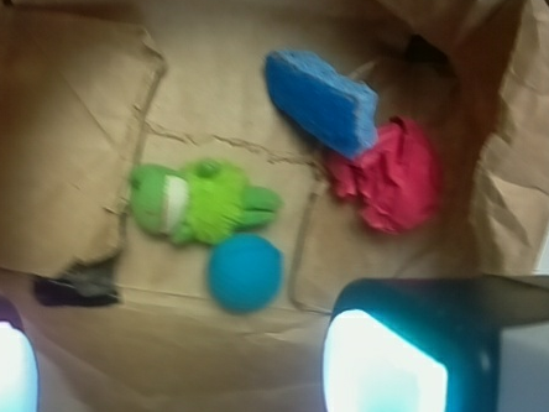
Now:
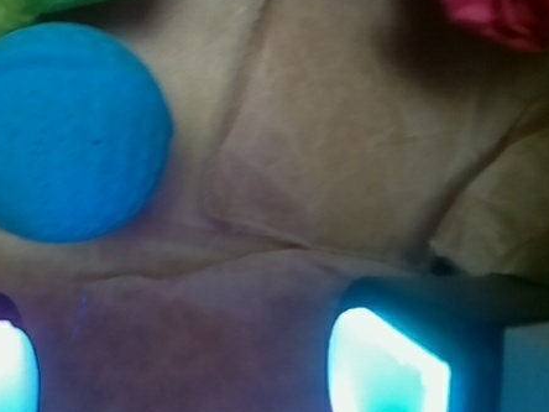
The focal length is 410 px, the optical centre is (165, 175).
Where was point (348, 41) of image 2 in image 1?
[340, 229]
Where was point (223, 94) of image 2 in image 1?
[294, 252]
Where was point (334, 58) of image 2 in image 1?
[336, 236]
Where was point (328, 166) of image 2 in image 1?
[339, 278]
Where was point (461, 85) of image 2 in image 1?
[386, 242]
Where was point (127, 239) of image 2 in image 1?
[260, 315]
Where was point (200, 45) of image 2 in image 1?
[284, 233]
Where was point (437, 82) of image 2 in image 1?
[377, 242]
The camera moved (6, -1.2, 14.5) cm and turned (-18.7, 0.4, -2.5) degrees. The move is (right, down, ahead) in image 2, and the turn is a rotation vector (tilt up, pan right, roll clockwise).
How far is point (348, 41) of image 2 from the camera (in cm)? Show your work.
In image 1: (340, 229)
Lens distortion: small
With the camera's turn undone = (340, 229) rotated by (18.7, -0.4, 2.5) degrees = (338, 102)
Shift in y = 102 - 41 = 61 px
Pixels from centre = 102 - 175 = -73 px
Depth = (focal length × move down - pixels from centre × move ahead) / shift = (410 × (-1.2) - (-73) × 14.5) / 61 = (-492 - (-1058.5)) / 61 = 566.5 / 61 = 9.3 cm
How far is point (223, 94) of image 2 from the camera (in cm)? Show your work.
In image 1: (294, 252)
Lens distortion: small
With the camera's turn undone = (294, 252) rotated by (18.7, -0.4, 2.5) degrees = (289, 122)
Shift in x = 289 - 223 = 66 px
Pixels from centre = 289 - 165 = 124 px
Depth = (focal length × move right - pixels from centre × move ahead) / shift = (410 × 6 - 124 × 14.5) / 66 = (2460 - 1798) / 66 = 662 / 66 = 10.0 cm
